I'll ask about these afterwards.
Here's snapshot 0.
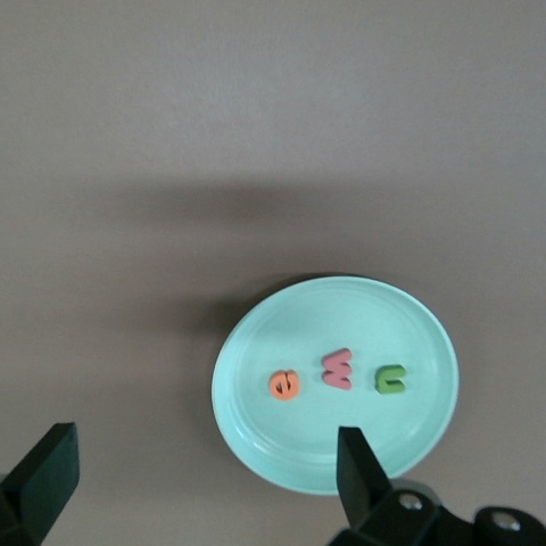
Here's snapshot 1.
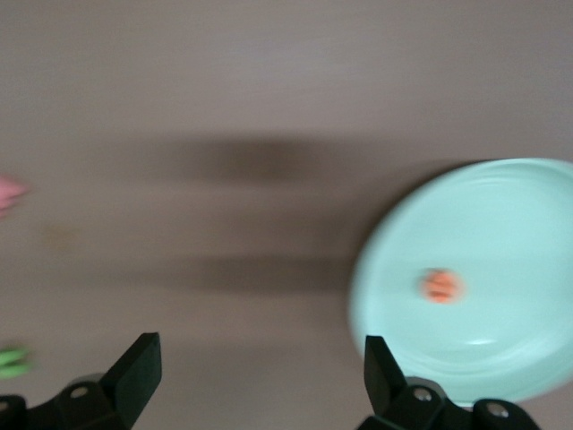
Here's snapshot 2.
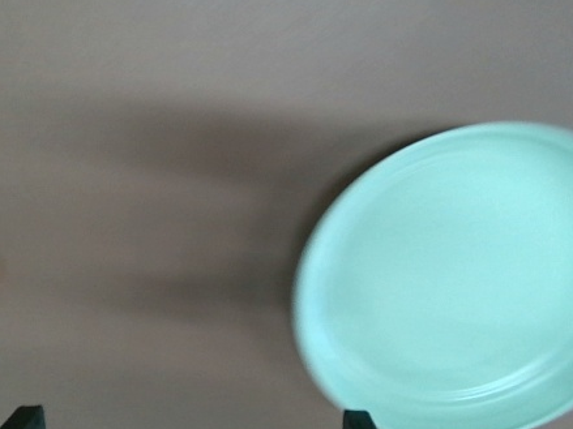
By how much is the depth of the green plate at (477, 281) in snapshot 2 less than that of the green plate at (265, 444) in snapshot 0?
8.5 centimetres
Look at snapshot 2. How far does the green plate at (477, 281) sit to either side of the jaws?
15.8 centimetres right
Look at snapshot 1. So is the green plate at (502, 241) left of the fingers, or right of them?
right
